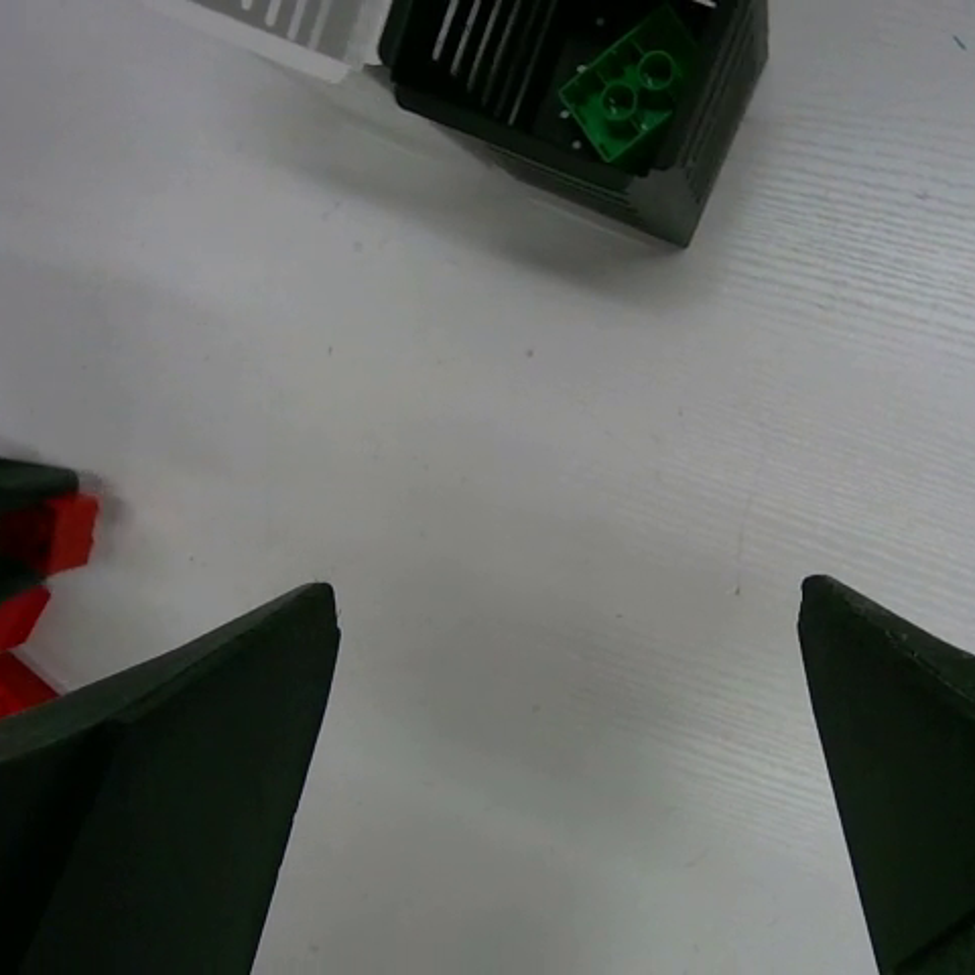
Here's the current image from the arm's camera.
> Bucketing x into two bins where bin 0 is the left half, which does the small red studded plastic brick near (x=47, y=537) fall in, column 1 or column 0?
Column 0.
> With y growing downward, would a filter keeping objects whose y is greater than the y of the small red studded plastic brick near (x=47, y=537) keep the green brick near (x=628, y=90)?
No.
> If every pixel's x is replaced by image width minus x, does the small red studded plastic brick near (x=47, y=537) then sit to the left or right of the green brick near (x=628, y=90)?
Right.
